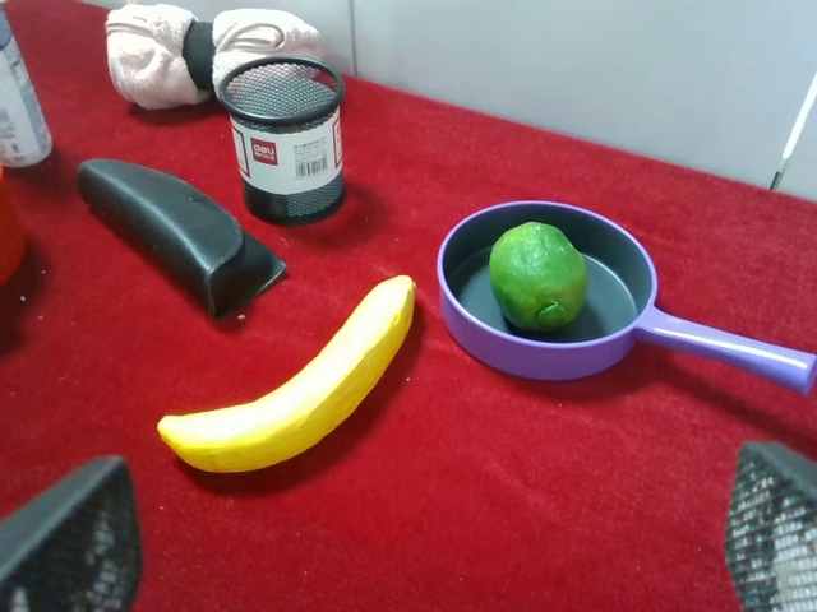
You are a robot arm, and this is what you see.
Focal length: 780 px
how far sideways is the pan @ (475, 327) from the tool tip
Round it. Answer in a sentence. That's 2 in right.
For alignment with the lime, what lateral step should the arm take? Round it. Tell me briefly. For the lime: 3 in right.
How far ahead of your fingertips is the lime, counting only the way the gripper faces? Round it. Tell me briefly. 14 in forward.
